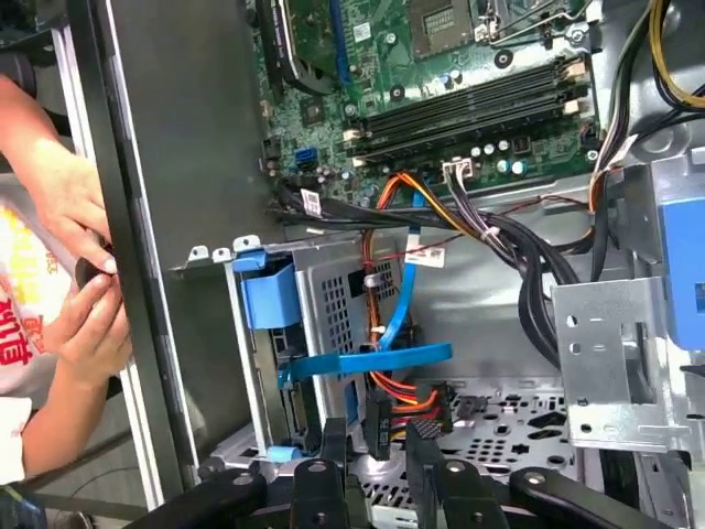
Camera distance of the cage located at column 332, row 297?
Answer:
It's 24.8 cm away.
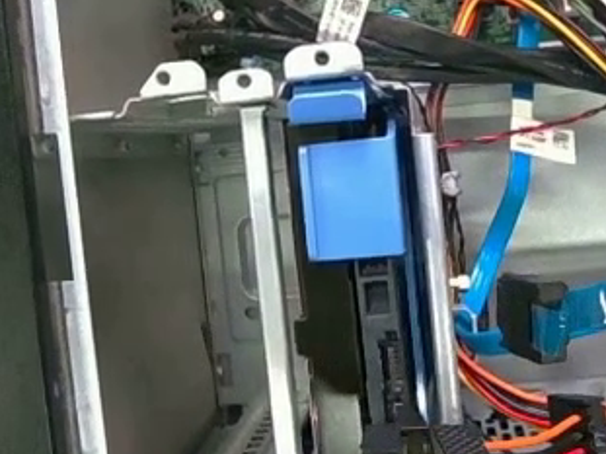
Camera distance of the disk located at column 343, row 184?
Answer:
It's 17.0 cm away.
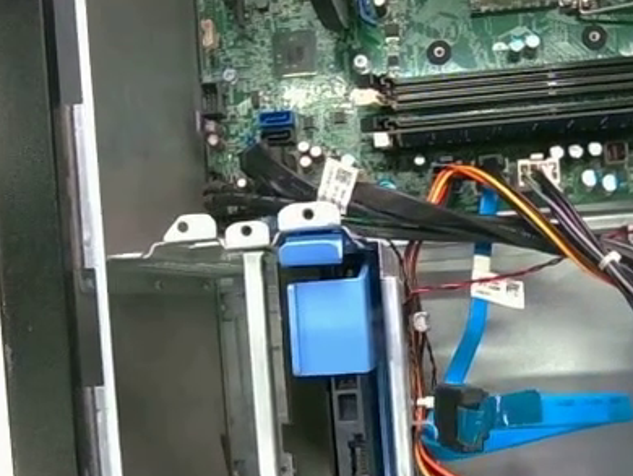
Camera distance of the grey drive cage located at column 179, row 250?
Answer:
It's 20.0 cm away.
